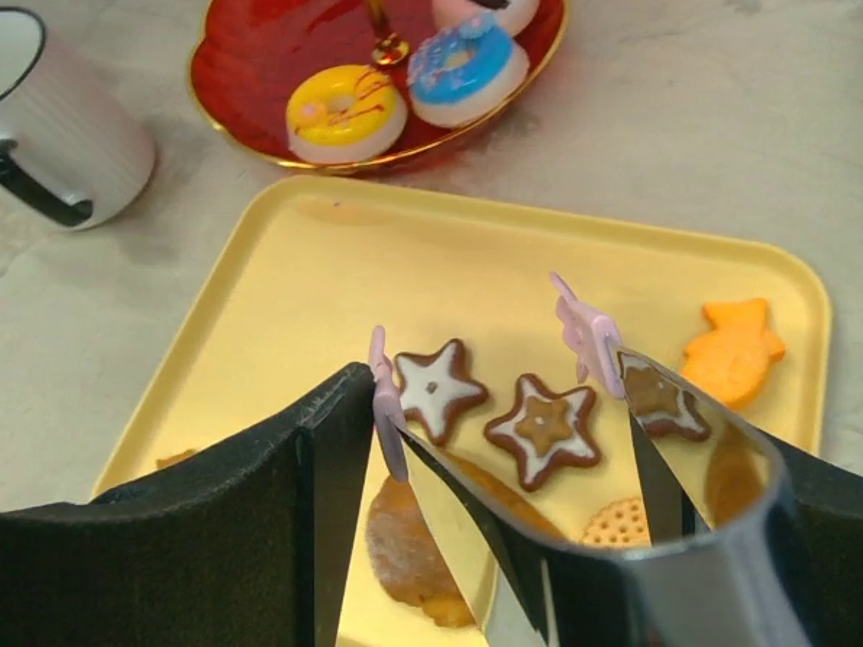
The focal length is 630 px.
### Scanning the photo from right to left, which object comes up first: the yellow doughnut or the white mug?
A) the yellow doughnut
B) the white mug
A

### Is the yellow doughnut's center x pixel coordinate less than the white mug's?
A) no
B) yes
A

